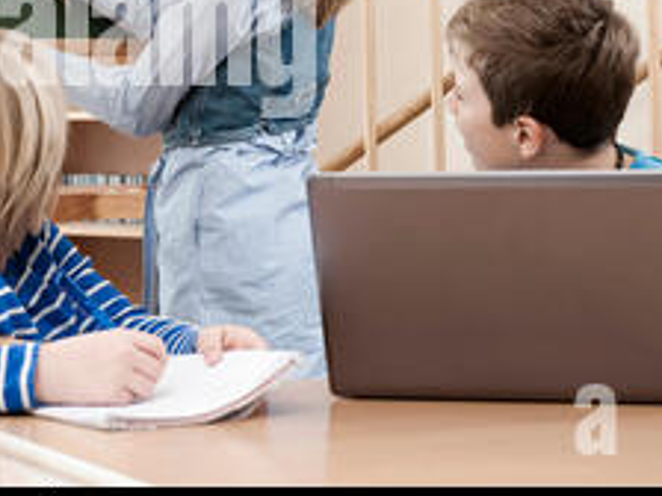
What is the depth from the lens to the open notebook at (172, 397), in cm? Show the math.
Opposite edges: (36, 409), (265, 394)
True span across the view ≈ 16.8 cm
Apparent span = sqrt((265 - 36)^2 + (409 - 394)^2) = 229 px
Focal length ≈ 1730 px
Depth = focal length * true span / apparent span = 1730 * 16.8 / 229 = 126.9 cm
